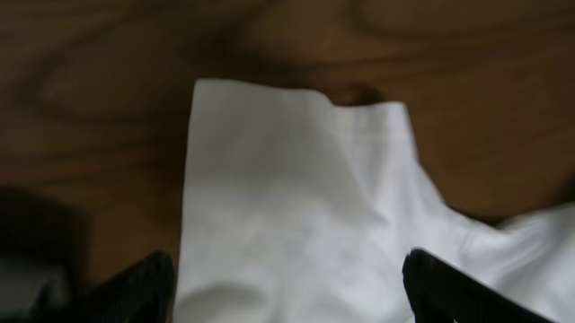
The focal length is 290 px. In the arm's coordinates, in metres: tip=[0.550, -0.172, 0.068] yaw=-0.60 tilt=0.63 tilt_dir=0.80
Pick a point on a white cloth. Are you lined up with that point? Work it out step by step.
White cloth: pixel (314, 205)
Going straight down, the gripper lands at: (271, 241)
Offset right in the image ≈ 0.024 m
Offset up in the image ≈ 0.021 m
Image right, in the arm's axes = (cos(yaw), sin(yaw)) = (cos(-0.60), sin(-0.60)) = (0.825, -0.565)
Image up, in the arm's axes = (-sin(yaw), cos(yaw)) = (0.565, 0.825)
Move = offset right × image right + offset up × image up = 0.024 × (0.825, -0.565) + 0.021 × (0.565, 0.825) = (0.032, 0.004) m
Target = tip + move = (0.550, -0.172) + (0.032, 0.004) = (0.582, -0.168) m
Length of the move = √(0.032² + 0.004²) = 0.032 m
Lined up (within 0.02 m)? 0.032 ≥ 0.02, so no
